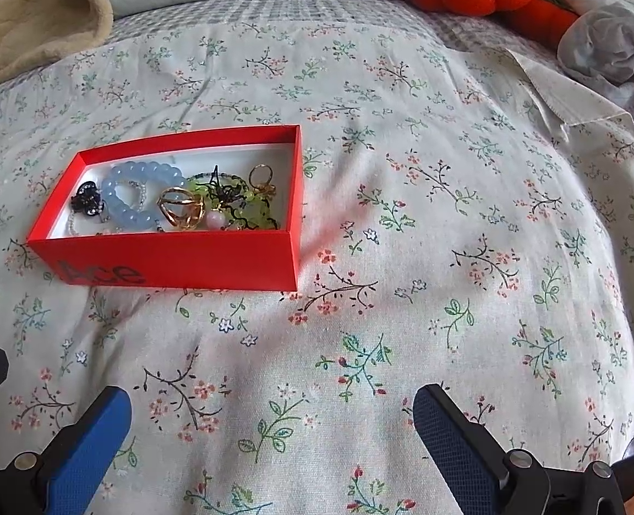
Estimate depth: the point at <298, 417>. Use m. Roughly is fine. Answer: 0.16 meters
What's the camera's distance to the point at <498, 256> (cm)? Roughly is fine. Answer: 22 centimeters
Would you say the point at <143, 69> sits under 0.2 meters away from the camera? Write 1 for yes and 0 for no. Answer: 0
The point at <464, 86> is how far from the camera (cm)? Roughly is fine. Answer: 37 centimeters
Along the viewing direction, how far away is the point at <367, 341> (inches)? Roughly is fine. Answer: 7 inches
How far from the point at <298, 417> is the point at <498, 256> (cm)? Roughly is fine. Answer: 18 centimeters
